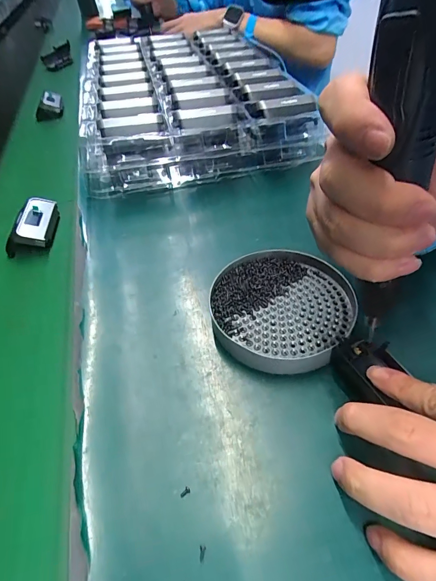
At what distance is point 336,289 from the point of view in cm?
29.4

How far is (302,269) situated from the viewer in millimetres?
313

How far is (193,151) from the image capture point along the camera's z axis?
402mm

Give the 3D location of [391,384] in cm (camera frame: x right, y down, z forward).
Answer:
(11.3, 6.1, 22.6)

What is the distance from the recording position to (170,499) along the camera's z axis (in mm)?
202

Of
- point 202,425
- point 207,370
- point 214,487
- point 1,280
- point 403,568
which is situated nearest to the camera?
point 403,568

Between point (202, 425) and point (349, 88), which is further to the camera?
point (202, 425)

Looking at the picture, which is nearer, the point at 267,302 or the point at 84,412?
the point at 84,412

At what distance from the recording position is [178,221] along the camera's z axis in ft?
1.335

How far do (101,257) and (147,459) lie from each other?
8.18 inches

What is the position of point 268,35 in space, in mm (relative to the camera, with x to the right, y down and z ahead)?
(104, -526, 718)

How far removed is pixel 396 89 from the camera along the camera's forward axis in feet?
0.490

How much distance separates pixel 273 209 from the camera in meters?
0.423

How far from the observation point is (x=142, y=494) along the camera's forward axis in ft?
0.665

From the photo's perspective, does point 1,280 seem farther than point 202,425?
Yes

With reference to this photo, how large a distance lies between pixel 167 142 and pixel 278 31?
514mm

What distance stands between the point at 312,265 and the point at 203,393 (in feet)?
0.492

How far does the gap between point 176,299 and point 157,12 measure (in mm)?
1037

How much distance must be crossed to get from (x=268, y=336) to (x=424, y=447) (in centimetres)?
12.2

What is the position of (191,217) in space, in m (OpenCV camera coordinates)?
(-0.032, -0.087, 0.412)

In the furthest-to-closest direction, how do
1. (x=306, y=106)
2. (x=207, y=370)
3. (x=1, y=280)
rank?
(x=306, y=106) → (x=1, y=280) → (x=207, y=370)

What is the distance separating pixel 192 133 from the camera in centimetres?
38.6

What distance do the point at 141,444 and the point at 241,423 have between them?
66 millimetres
